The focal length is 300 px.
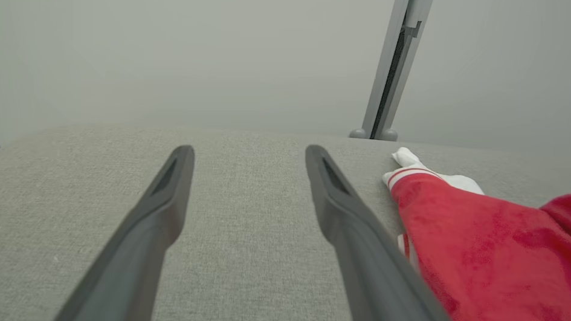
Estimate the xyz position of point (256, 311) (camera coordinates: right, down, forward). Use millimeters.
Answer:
(-19, 99, 200)

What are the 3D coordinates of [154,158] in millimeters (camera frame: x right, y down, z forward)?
(-154, -2, 336)

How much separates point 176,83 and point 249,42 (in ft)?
0.65

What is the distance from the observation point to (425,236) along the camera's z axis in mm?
221

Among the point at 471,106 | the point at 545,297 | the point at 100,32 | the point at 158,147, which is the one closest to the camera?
the point at 545,297

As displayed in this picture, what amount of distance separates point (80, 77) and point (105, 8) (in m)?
0.18

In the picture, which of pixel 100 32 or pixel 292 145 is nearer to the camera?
pixel 292 145

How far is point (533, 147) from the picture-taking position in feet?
2.67

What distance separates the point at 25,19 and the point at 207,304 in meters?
0.75

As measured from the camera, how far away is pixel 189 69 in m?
0.65

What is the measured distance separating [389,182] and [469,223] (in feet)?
0.28

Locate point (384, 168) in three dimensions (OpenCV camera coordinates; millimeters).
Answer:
(118, 10, 368)

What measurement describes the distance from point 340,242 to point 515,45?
2.687ft

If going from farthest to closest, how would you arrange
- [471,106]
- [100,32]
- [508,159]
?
[471,106]
[100,32]
[508,159]

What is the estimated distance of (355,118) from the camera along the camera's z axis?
0.74 metres

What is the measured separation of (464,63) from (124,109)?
2.669ft

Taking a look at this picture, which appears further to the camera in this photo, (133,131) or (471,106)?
(471,106)

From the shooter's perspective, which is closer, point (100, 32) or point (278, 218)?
point (278, 218)

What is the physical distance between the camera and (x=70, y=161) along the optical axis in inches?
12.50

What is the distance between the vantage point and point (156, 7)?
57.3 centimetres

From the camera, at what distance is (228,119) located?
724 mm

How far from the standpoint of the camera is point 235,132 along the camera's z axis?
1.351ft

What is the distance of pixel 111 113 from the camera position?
2.285 ft
